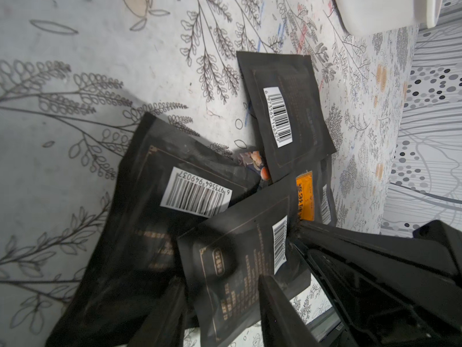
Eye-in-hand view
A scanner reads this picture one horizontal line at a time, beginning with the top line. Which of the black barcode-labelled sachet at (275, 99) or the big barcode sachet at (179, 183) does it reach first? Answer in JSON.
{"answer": "the black barcode-labelled sachet"}
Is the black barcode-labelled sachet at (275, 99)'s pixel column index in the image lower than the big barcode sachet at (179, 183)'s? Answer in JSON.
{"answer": "no"}
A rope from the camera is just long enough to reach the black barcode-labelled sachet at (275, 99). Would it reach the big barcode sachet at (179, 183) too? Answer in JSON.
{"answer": "yes"}
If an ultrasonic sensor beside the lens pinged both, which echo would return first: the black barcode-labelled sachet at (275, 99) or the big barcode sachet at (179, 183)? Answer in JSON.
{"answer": "the big barcode sachet"}
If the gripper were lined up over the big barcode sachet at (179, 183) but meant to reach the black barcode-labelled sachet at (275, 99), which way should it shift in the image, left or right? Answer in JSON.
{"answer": "right"}
